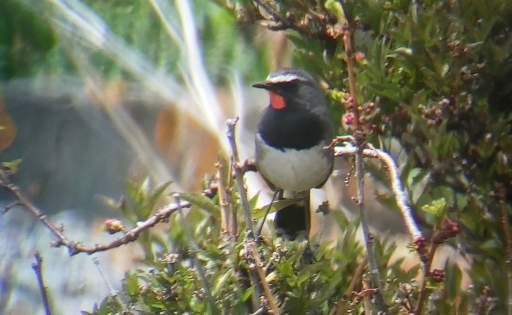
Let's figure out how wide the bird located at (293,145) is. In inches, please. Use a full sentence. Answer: A grasp on the bird located at (293,145) requires a jaw opening of about 2.5 inches.
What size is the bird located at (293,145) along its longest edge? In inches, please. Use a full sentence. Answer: Lengthwise, the bird located at (293,145) comes in at around 5.9 inches.
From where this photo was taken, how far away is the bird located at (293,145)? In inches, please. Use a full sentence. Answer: Measured from the camera, the bird located at (293,145) is 32.6 inches away.
